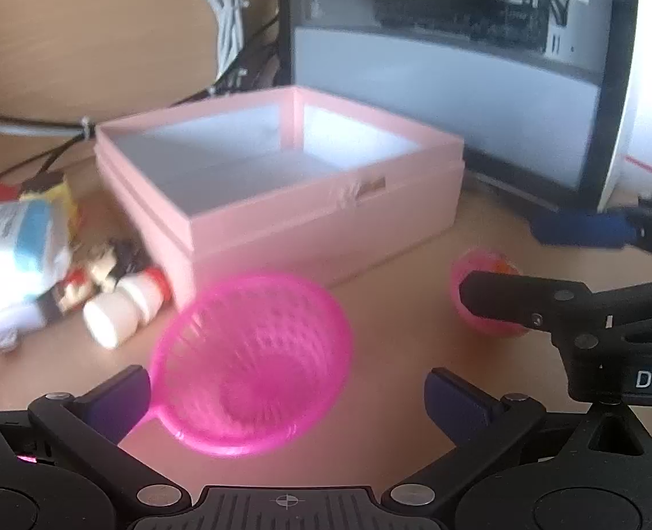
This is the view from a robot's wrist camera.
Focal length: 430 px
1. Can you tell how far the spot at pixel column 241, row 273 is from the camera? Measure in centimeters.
approx. 18.3 centimeters
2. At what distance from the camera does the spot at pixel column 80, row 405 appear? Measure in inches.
approx. 3.4 inches
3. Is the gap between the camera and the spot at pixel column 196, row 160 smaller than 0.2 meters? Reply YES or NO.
NO
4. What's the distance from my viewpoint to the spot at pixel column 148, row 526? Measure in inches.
approx. 2.0 inches
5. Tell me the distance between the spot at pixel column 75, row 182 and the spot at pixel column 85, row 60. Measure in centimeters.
approx. 12.9 centimeters
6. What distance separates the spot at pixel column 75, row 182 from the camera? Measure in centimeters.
approx. 34.5 centimeters
